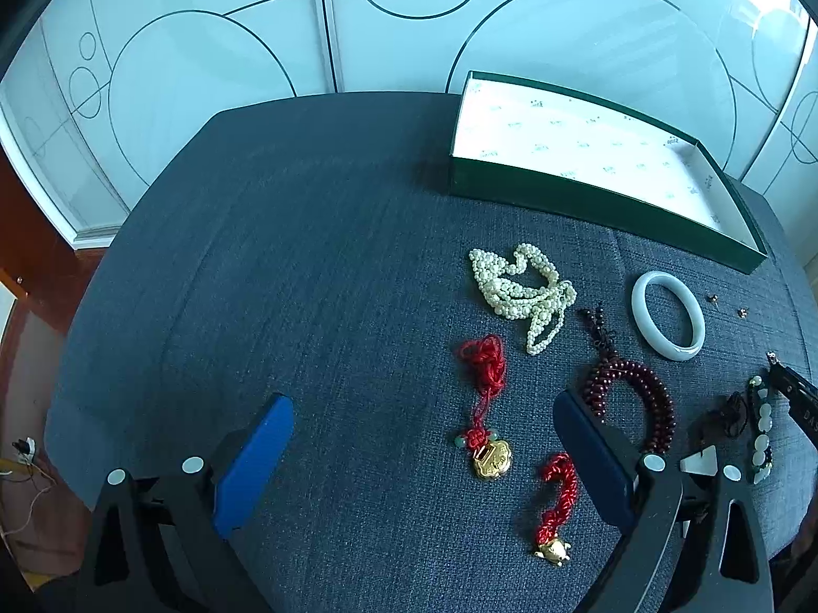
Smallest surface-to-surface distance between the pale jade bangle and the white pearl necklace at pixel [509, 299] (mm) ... 42
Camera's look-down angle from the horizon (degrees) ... 60
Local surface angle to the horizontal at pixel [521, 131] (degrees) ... 1
